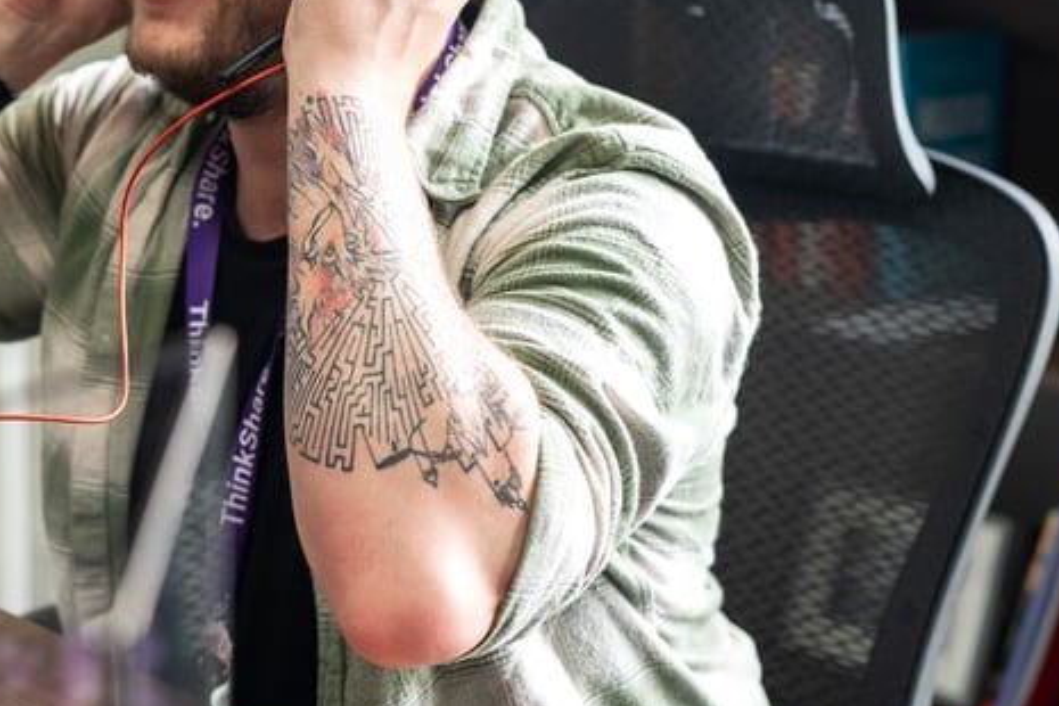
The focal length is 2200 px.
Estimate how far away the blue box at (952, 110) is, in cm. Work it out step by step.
Edges: (954, 30), (955, 158)
Real size ≈ 13.7 cm
Size in pixels = sqrt((955 - 954)^2 + (158 - 30)^2) = 128 px
Distance from the camera = focal length * real size / size in pixels = 2200 * 13.7 / 128 = 235.5 cm
